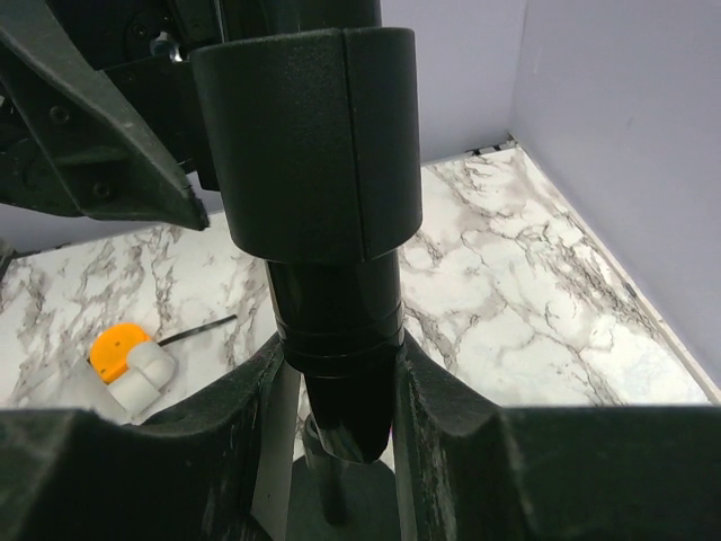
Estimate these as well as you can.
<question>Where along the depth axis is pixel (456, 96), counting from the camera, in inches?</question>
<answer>23.1 in.</answer>
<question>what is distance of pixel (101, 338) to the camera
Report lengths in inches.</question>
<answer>17.8 in.</answer>
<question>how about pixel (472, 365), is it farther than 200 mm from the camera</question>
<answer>Yes.</answer>
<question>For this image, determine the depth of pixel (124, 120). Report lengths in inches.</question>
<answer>5.4 in.</answer>
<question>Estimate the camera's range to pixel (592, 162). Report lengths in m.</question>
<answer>0.474 m.</answer>
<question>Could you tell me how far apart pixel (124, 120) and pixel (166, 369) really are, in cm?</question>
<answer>33.2 cm.</answer>
